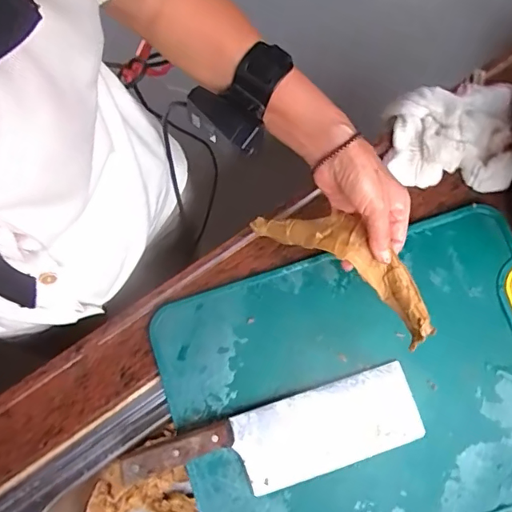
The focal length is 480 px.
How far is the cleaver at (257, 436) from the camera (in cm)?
47.7
